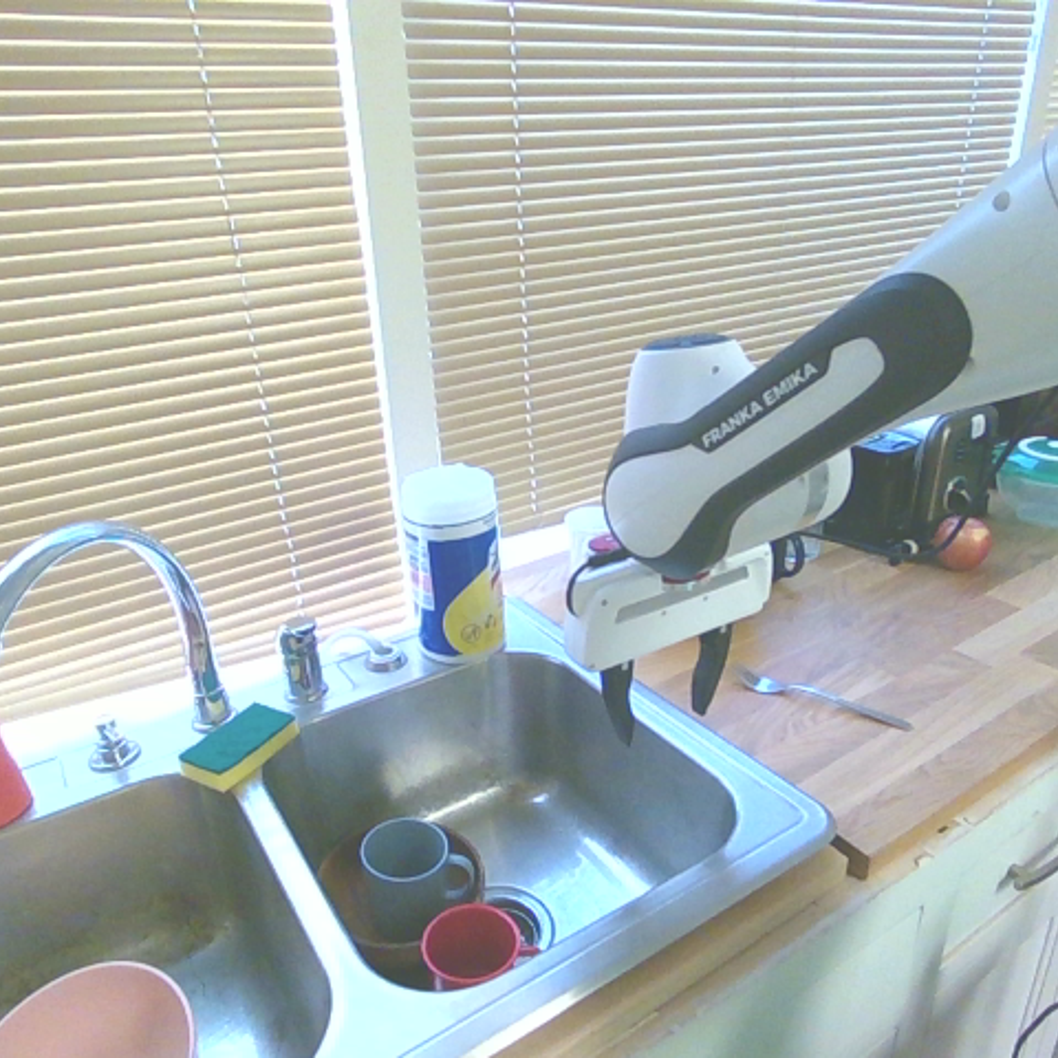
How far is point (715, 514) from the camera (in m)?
0.51
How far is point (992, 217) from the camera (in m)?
0.40
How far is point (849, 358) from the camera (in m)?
0.43
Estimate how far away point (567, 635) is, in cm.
70.3
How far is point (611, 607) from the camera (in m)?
0.68
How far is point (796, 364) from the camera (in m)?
0.45
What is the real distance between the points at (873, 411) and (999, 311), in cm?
6.8
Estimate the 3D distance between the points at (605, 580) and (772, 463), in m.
0.23
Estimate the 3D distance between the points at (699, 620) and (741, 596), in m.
0.05
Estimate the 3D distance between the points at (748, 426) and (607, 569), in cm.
23.2
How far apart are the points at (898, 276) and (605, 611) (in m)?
0.34
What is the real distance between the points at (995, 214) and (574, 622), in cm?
40.3
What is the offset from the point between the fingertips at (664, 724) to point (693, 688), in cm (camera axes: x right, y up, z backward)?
3.0, 2.9, -1.6
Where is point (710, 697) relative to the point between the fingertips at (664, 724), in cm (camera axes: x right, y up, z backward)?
4.3, 2.4, -0.3
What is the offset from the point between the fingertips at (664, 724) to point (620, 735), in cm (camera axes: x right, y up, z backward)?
-4.3, -0.5, 2.2
